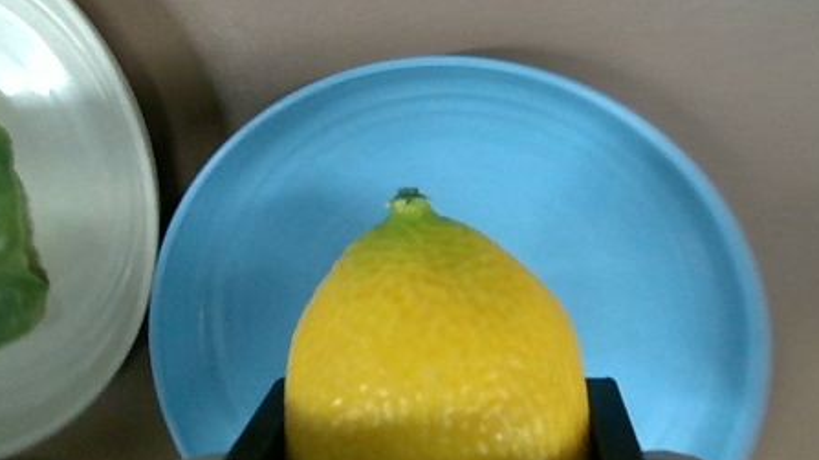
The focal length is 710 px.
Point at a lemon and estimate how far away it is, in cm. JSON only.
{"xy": [438, 389], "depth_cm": 11.8}
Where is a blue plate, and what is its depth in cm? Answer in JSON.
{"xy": [519, 153], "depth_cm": 23.1}
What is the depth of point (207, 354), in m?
0.251
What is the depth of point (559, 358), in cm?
13.1
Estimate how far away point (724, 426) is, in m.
0.246
